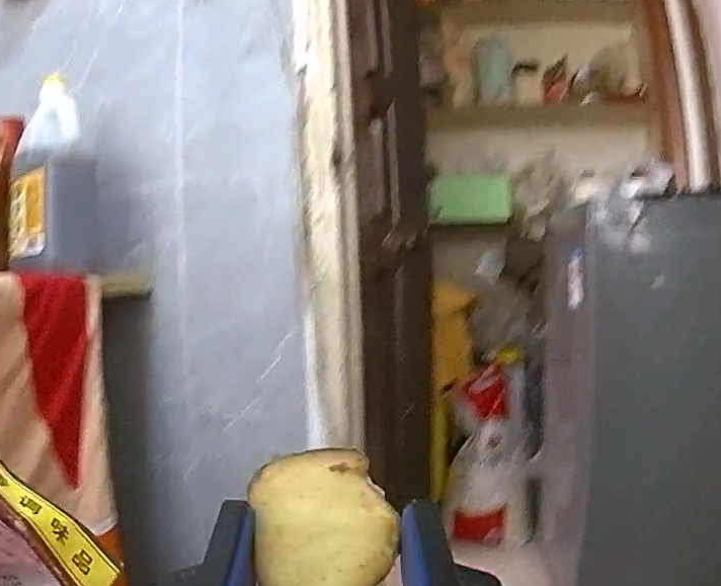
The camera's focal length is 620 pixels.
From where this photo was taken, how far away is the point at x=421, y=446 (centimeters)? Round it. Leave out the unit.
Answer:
151
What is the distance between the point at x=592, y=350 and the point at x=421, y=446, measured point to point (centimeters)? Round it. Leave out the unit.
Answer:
64
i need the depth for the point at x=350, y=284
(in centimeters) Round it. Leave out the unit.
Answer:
73
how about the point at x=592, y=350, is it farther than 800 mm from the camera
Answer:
yes
